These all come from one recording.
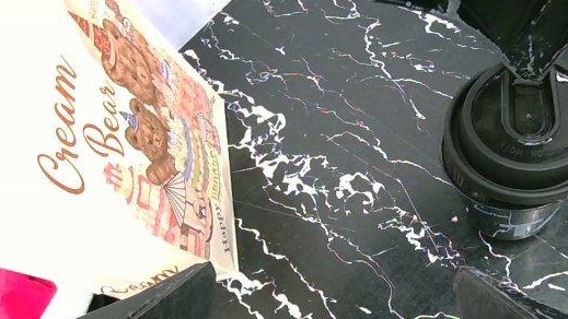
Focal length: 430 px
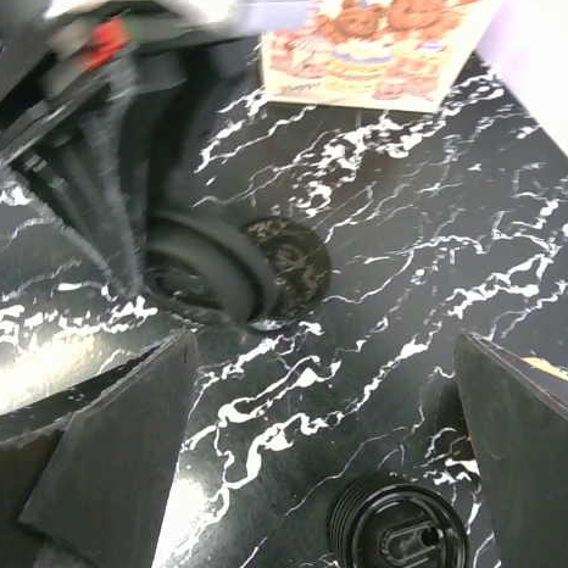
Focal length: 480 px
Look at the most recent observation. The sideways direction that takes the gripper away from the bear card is left.
